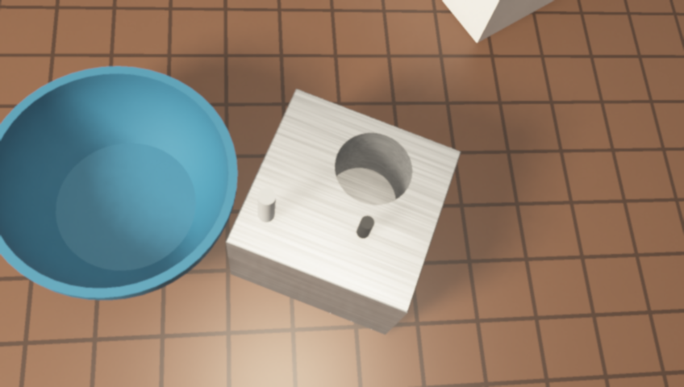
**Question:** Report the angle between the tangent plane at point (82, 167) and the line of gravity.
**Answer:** ~90°.

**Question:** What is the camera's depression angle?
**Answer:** ~68°.

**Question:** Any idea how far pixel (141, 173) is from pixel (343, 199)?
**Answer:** ~10 cm.

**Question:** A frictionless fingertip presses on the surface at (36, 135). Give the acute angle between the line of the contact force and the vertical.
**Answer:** ~68°.

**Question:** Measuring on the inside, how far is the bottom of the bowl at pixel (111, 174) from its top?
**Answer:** ~4 cm.

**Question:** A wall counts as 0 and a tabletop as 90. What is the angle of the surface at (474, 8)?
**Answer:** ~0°.

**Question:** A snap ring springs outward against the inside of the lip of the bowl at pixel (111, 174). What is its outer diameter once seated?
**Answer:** ~10 cm.

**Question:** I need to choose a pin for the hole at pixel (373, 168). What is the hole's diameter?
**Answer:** ~3 cm.

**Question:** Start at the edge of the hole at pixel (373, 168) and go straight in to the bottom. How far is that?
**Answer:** ~4 cm.

